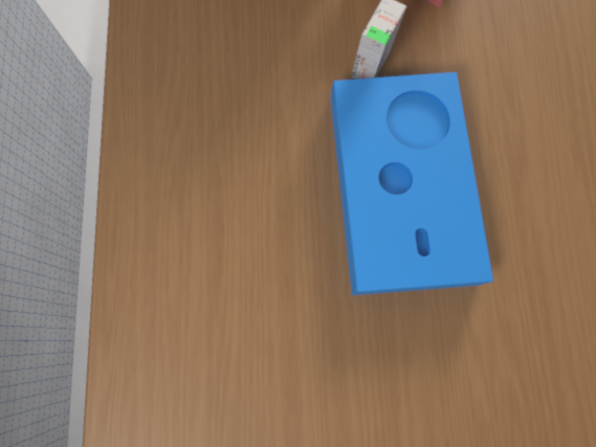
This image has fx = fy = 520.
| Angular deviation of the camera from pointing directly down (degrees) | 12° |
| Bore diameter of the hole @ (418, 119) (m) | 0.041 m |
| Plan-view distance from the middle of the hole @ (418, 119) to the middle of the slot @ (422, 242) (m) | 0.080 m |
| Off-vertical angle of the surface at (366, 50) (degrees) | 0° |
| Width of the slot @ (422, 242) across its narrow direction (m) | 0.008 m |
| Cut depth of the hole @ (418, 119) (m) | 0.005 m |
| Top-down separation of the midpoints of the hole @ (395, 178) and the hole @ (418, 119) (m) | 0.043 m |
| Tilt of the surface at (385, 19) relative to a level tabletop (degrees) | 0° |
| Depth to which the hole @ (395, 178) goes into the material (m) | 0.008 m |
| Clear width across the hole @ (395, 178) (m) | 0.021 m |
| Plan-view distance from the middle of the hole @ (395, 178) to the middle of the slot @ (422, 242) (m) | 0.043 m |
